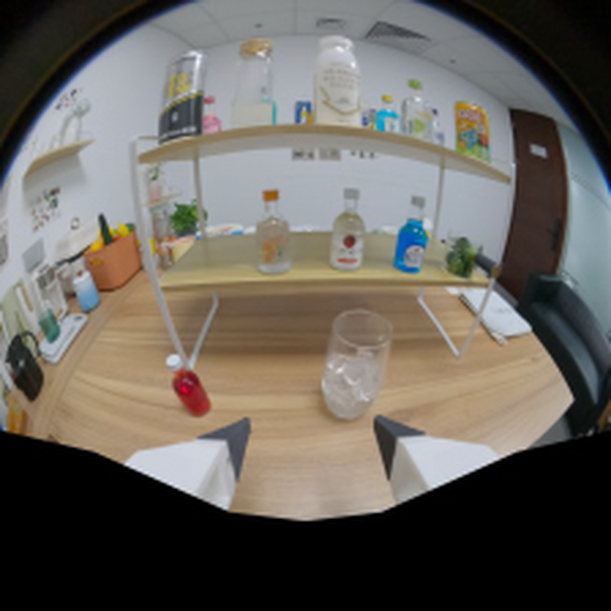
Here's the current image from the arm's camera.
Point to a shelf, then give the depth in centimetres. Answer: (320,274), 27.8 cm
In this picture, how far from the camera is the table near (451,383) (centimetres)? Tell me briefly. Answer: The depth is 32.4 cm.
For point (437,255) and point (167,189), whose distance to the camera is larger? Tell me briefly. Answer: Point (167,189) lies farther out.
